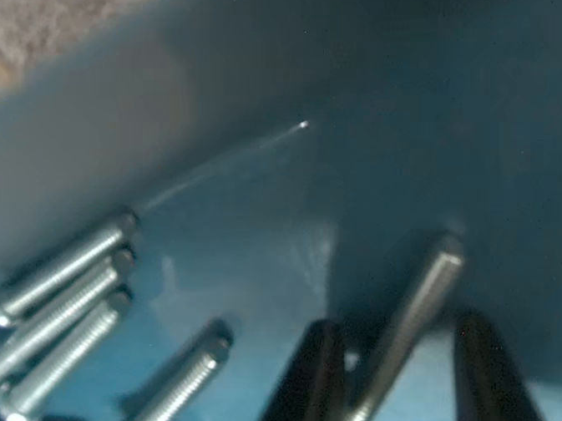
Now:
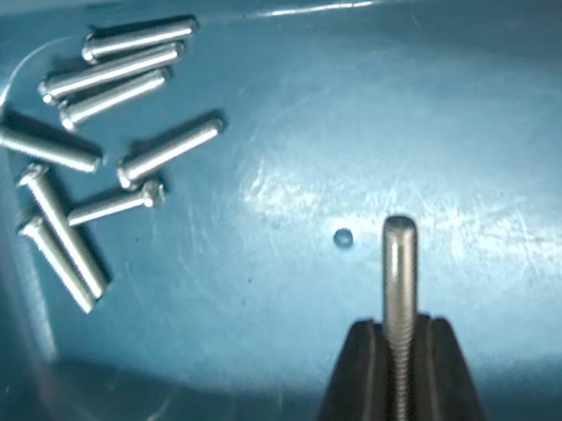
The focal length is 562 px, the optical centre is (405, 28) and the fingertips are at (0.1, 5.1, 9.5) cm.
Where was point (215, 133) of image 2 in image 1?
[216, 361]
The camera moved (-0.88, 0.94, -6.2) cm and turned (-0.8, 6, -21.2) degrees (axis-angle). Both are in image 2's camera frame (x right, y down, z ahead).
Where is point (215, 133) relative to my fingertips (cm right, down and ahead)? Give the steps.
Match in image 1: (216, 361)
Lens distortion: small
Without the rotation = (216, 361) rotated by (0.8, -6, 21.2) degrees = (37, 262)
Parallax in x = 37 - 215 = -178 px
Pixels from centre = 37 - 405 = -368 px
Depth = (focal length * move right - pixels from centre * move ahead) / parallax = (562 * (-0.88) - (-368) * (-6.2)) / (-178) = (-494.56 - 2281.6) / (-178) = -2776.16 / (-178) = 15.6 cm
Right of the camera ≈ -5.3 cm
Down from the camera ≈ 2.7 cm
From the fingertips = (right, down, depth) - fingertips = (-5.3, 2.7, 15.6) - (0.1, 5.1, 9.5) = (-5.4, -2.4, 6.1) cm
Between the fingers? no
